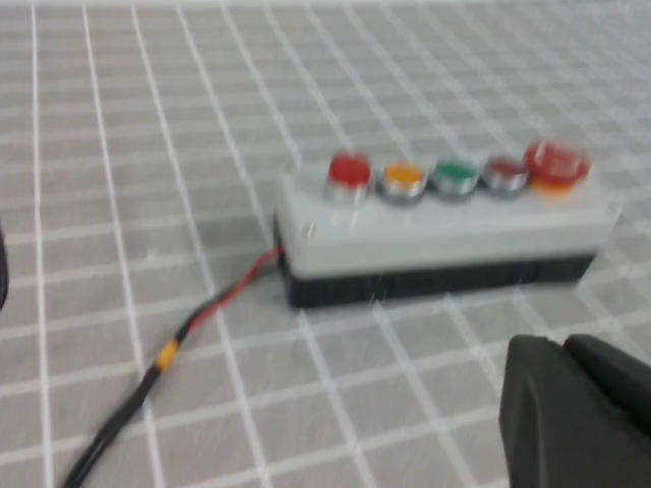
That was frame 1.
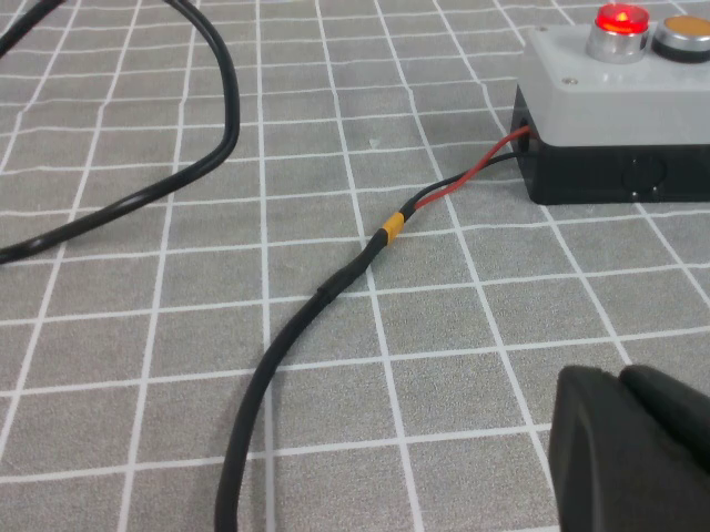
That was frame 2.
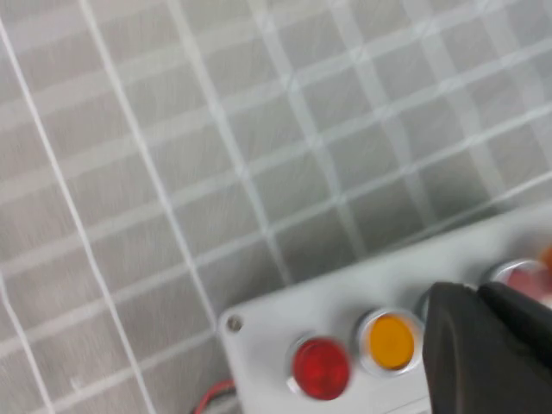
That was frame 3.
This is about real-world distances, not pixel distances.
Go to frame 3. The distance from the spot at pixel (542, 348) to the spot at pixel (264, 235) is 0.247 m.
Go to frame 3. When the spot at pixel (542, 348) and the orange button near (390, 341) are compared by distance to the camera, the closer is the spot at pixel (542, 348).
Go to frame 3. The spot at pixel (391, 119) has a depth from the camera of 0.346 m.
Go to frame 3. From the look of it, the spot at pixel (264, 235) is 0.326 m from the camera.
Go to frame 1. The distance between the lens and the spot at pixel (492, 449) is 0.317 m.
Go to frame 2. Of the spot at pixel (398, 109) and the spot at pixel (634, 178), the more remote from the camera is the spot at pixel (398, 109).
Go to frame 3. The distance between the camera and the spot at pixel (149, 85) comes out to 0.336 m.
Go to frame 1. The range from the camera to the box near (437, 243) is 0.349 m.
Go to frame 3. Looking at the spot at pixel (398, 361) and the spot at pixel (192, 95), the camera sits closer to the spot at pixel (398, 361).
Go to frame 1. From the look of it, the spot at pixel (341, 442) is 0.313 m from the camera.
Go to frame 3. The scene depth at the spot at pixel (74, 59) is 0.333 m.
